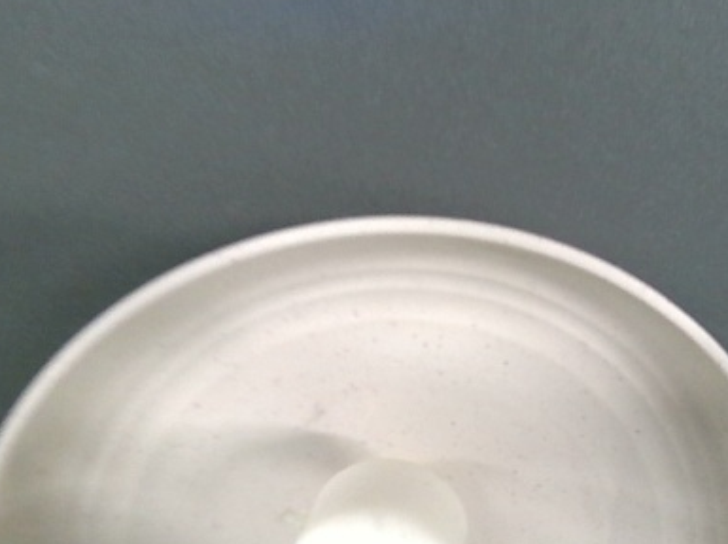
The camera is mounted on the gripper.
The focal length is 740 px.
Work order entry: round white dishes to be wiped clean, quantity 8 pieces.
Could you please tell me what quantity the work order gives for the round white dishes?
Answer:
The work order gives a quantity of 8 pieces.
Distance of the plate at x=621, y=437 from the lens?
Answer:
0.175 meters
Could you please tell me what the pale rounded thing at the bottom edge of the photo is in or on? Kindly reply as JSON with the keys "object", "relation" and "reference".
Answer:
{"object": "pale rounded thing", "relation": "in", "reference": "round white dish"}
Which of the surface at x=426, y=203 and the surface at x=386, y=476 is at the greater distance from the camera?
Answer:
The surface at x=426, y=203
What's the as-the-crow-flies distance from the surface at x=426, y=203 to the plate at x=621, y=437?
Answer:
0.075 meters
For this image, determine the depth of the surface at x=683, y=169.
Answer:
0.170 meters
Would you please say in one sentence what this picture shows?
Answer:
The picture shows part of a round, off-white dish with a raised rim and a pale rounded object in it, against a plain dark grey surface.
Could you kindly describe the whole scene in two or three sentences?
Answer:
A shallow, off-white round dish with a raised rim fills the lower part of the view, and its inside is marked with faint rings and small specks. A smooth, pale rounded object is partly visible at the bottom edge, with a soft shadow beside it. The background is a plain dark grey surface with a slight bluish tint.
